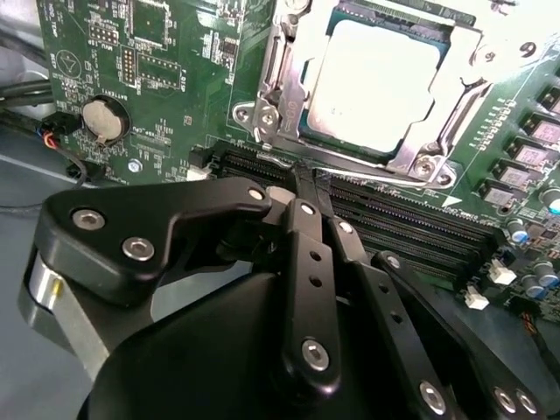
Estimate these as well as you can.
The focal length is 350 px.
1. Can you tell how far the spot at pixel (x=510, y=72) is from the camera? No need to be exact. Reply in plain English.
Its depth is about 12 cm.
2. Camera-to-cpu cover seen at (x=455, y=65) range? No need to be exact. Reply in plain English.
It's roughly 12 cm from the lens.
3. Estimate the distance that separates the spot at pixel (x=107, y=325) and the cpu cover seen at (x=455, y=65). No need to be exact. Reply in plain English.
Around 13 cm, point to point.
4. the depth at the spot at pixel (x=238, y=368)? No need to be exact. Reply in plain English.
6 cm, roughly.
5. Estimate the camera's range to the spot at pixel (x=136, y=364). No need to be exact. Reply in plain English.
About 5 cm from the camera.
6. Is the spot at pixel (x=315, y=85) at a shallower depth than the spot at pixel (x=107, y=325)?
no
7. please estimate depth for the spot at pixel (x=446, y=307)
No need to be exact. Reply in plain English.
About 10 cm.
